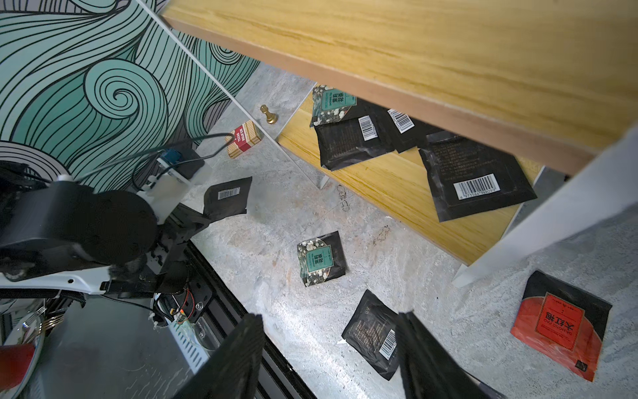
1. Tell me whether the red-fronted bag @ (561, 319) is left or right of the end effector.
right
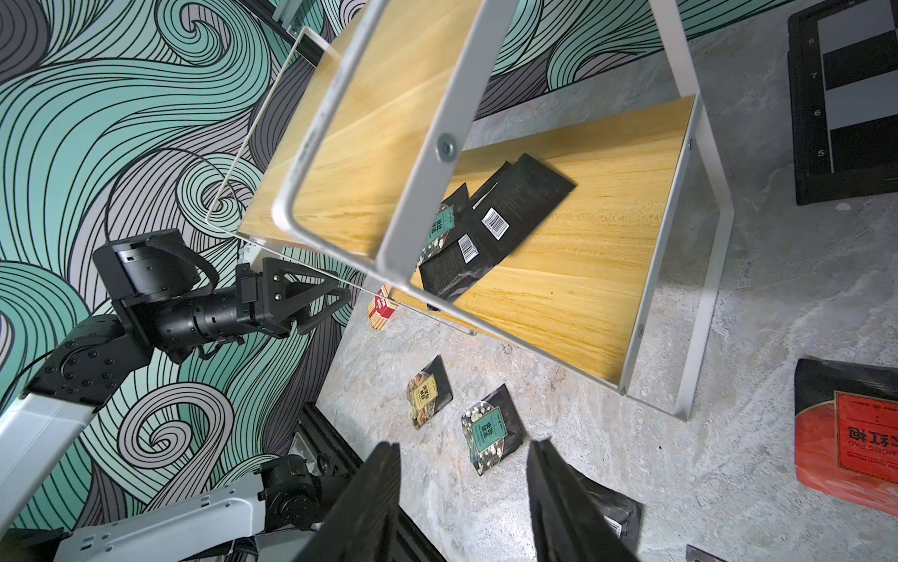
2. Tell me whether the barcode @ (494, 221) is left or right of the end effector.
right
